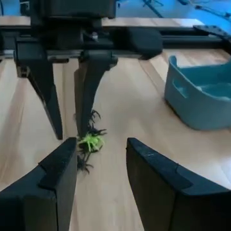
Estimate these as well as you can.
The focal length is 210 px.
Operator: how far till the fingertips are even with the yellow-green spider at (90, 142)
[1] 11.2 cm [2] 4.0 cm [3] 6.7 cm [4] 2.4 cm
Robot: 1
